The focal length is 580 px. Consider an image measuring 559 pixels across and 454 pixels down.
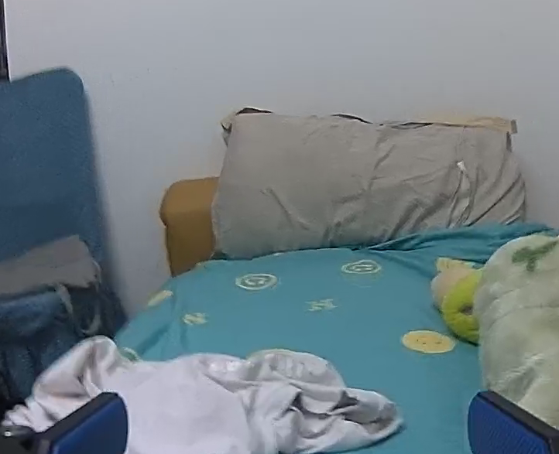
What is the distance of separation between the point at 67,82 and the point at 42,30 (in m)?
0.18

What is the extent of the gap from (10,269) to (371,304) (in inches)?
34.77

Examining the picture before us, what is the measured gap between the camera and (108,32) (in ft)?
4.59

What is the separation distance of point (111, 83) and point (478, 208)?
954 mm

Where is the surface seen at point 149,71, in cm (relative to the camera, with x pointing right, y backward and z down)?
(-33.1, -140.9, -39.9)

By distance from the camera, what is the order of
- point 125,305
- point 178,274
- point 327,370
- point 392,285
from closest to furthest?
point 327,370, point 392,285, point 178,274, point 125,305

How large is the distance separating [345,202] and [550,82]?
666 mm

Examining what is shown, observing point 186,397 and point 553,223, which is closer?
point 186,397

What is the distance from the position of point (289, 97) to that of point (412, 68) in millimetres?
312

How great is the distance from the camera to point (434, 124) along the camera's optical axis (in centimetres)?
127.1

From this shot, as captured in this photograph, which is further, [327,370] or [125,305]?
[125,305]

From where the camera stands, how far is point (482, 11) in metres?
1.32

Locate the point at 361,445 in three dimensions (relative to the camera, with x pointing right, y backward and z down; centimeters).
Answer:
(7.2, -48.0, 19.3)

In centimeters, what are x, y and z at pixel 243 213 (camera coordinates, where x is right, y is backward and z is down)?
(-7.8, -124.1, -3.1)

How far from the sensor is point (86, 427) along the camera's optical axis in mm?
106

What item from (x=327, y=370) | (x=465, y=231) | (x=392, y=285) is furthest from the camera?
(x=465, y=231)

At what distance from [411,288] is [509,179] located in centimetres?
42.4

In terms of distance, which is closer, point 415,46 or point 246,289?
point 246,289

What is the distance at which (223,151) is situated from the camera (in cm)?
142.4

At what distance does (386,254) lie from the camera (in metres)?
1.13

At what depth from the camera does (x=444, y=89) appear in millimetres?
1363

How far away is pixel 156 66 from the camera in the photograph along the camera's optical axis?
1405 millimetres

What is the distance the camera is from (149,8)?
1.38 metres
